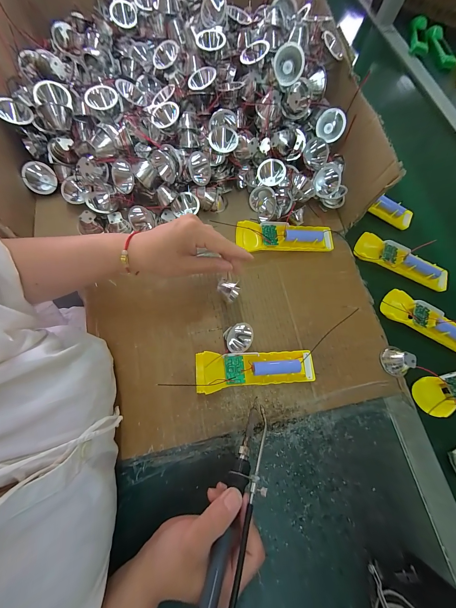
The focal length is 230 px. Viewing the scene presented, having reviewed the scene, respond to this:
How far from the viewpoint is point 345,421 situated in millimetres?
313

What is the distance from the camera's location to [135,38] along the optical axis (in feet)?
1.280

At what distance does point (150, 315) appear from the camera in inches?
13.44

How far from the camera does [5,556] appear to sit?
0.476 feet

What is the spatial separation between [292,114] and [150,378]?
45.0 cm

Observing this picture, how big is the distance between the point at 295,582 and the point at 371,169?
0.522 m

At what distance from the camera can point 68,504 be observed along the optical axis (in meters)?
0.182

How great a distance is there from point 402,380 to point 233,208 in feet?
1.209

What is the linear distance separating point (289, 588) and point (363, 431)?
18.9 cm

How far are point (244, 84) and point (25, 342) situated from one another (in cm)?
44.0

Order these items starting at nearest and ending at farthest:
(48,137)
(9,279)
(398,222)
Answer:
1. (9,279)
2. (48,137)
3. (398,222)

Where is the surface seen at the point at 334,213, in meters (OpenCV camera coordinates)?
(0.184, -0.156, 0.397)

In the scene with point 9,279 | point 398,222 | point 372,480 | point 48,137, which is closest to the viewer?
point 9,279

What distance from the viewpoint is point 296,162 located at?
0.371 metres

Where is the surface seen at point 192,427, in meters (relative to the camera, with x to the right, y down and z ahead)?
(-0.046, 0.161, 0.302)

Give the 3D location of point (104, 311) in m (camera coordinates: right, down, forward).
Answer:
(-0.181, 0.011, 0.339)

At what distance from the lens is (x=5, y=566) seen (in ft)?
0.470

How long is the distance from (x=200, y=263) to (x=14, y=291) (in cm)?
19.4

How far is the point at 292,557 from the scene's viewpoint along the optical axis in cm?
26.1

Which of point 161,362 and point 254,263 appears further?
point 254,263

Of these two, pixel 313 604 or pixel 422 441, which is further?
pixel 422 441

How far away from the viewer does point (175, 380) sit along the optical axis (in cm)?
31.7

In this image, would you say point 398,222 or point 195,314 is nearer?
point 195,314
